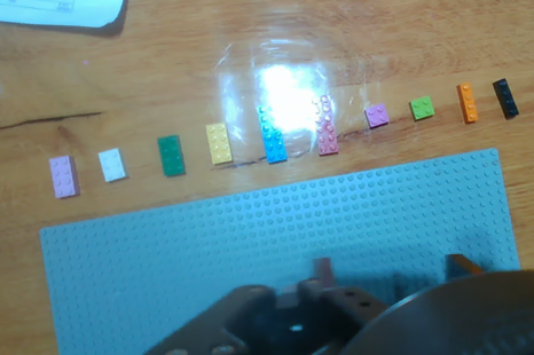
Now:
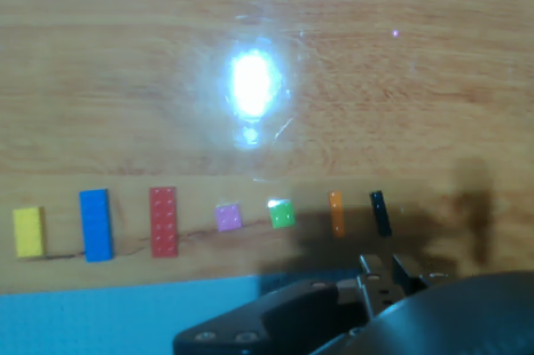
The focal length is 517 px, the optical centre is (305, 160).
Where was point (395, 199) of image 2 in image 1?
[516, 85]
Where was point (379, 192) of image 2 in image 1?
[504, 80]
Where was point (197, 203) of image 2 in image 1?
[348, 108]
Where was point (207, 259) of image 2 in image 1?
[363, 154]
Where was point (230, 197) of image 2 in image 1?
[375, 100]
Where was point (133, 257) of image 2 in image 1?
[303, 157]
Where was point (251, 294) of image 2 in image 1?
[400, 181]
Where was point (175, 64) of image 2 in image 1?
out of view
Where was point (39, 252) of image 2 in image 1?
[230, 158]
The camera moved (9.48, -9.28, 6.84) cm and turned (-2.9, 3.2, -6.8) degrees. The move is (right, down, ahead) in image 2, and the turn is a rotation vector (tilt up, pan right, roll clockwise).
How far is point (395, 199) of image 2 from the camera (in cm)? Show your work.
Match in image 1: (516, 85)
Lens distortion: small
Corrected for the turn = (516, 85) rotated by (2.9, -3.2, 6.8) degrees = (493, 84)
Parallax in y = 84 - 199 = -115 px
Pixels from centre = 84 - 160 = -76 px
Depth = (focal length × move down - pixels from centre × move ahead) / parallax = (517 × (-9.28) - (-76) × 6.84) / (-115) = (-4797.76 - (-519.84)) / (-115) = -4277.92 / (-115) = 37.2 cm
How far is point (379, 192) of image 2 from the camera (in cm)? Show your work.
Match in image 1: (504, 80)
Lens distortion: small
Corrected for the turn = (504, 80) rotated by (2.9, -3.2, 6.8) degrees = (482, 77)
Parallax in y = 77 - 192 = -115 px
Pixels from centre = 77 - 160 = -83 px
Depth = (focal length × move down - pixels from centre × move ahead) / parallax = (517 × (-9.28) - (-83) × 6.84) / (-115) = (-4797.76 - (-567.72)) / (-115) = -4230.04 / (-115) = 36.8 cm
